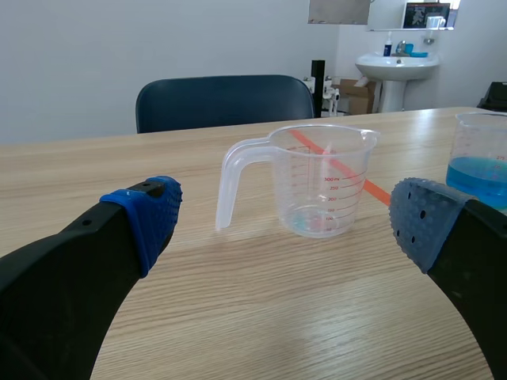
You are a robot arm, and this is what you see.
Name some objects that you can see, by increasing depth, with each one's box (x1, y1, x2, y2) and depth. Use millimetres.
1. clear plastic measuring cup: [216, 124, 379, 238], 238 mm
2. clear plastic measuring cup: [447, 112, 507, 208], 321 mm
3. red tape strip: [290, 130, 391, 207], 361 mm
4. dark blue chair: [136, 75, 314, 133], 725 mm
5. white pedestal sink: [356, 53, 440, 113], 2090 mm
6. metal faucet: [391, 40, 410, 57], 2343 mm
7. soap dispenser bottle: [383, 32, 392, 57], 2370 mm
8. cardboard box: [333, 79, 376, 115], 2461 mm

